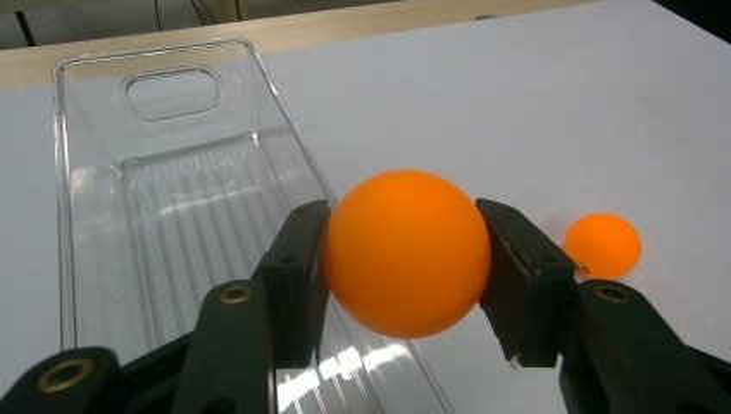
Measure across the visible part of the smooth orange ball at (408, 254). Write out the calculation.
Real size: about 3.4 cm
Endpoints: (323, 254), (490, 254)
Apparent size = 490 - 323 = 167 px
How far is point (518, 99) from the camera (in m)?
0.34
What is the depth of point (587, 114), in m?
0.34
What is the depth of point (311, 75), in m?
0.33
